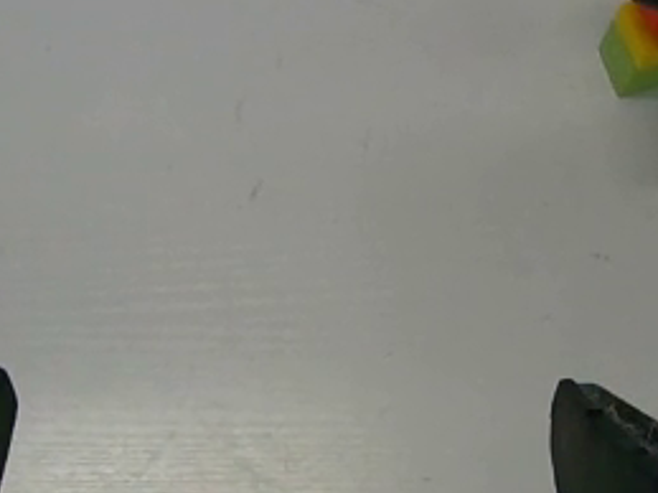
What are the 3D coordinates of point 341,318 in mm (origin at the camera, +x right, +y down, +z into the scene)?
(5, 29, 400)

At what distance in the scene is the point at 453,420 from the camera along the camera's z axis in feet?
1.27

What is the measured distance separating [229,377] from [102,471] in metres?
0.06

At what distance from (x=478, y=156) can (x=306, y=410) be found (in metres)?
0.13

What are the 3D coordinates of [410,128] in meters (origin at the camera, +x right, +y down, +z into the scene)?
(0.034, -0.050, 0.425)

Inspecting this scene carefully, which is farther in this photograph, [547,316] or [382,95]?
[382,95]

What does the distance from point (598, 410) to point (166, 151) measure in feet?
1.05

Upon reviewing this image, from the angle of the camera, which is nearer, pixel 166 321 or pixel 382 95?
pixel 166 321

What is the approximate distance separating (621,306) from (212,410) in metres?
0.17

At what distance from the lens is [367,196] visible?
0.42 metres

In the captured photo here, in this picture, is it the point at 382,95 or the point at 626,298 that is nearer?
the point at 626,298

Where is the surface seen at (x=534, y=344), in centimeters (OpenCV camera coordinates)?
(8.2, 3.9, 39.6)

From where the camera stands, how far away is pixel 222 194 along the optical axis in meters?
0.42

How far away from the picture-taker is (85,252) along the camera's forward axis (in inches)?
16.14

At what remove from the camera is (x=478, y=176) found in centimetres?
41.8

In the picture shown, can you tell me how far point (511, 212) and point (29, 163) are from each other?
0.20m

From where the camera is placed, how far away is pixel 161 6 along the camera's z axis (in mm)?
446

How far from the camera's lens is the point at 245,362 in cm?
39.5

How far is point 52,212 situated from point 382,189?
13.8 centimetres

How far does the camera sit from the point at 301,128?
0.43m

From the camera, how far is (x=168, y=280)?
40.6cm
